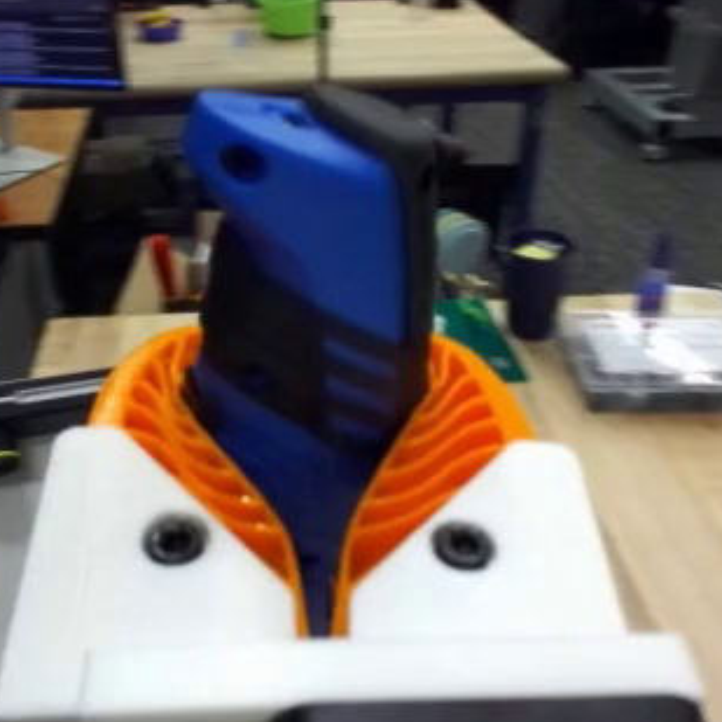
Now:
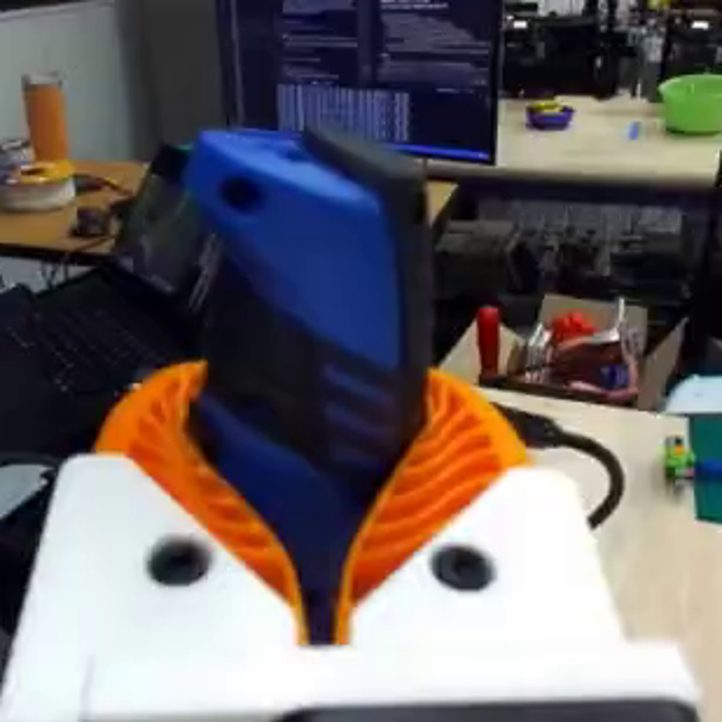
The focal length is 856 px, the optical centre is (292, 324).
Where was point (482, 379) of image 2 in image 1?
[168, 305]
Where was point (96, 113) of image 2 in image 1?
out of view
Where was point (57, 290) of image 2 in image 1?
out of view
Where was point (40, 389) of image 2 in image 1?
out of view
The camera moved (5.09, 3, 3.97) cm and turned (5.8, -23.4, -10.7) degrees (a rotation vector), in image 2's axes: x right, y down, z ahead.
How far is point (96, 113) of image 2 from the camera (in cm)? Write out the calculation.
Match in image 1: out of view, so can't triangulate
Depth ≈ 330.2 cm
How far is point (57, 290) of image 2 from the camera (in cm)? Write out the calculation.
Match in image 1: out of view, so can't triangulate
Depth ≈ 120.6 cm
